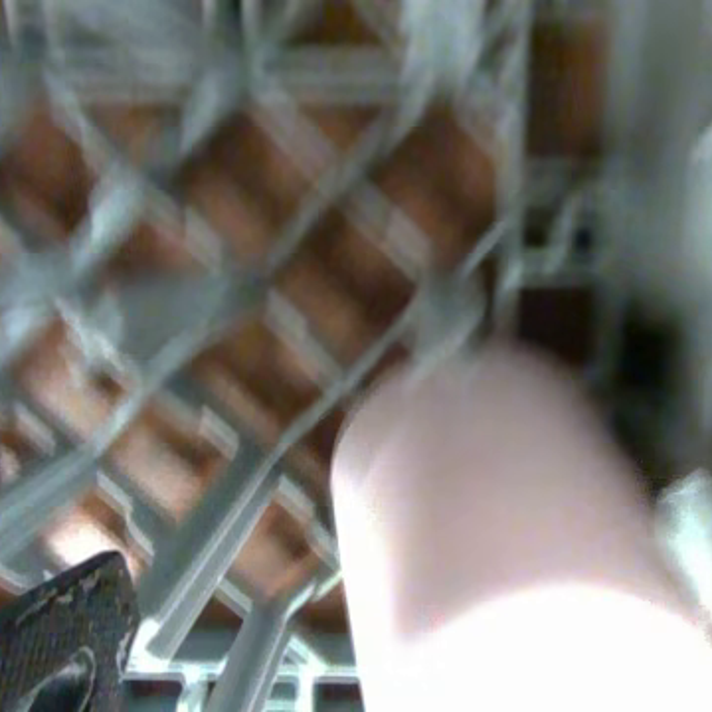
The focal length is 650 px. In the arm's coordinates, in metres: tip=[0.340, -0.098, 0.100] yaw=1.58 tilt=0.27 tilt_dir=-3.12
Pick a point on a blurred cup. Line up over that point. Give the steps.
Blurred cup: pixel (503, 534)
Where the gripper would land: (442, 533)
Offset right in the image ≈ 0.010 m
Offset up in the image ≈ 0.000 m
Image right, in the arm's axes = (cos(yaw), sin(yaw)) = (cos(1.58), sin(1.58)) = (-0.009, 1.000)
Image up, in the arm's axes = (-sin(yaw), cos(yaw)) = (-1.000, -0.009)
Move = offset right × image right + offset up × image up = 0.010 × (-0.009, 1.000) + 0.000 × (-1.000, -0.009) = (0.000, 0.010) m
Target = tip + move = (0.340, -0.098) + (0.000, 0.010) = (0.340, -0.088) m
Distance to move = √(0.000² + 0.010²) = 0.010 m
Lined up before moving (within 0.02 m)? 0.010 < 0.02, so yes
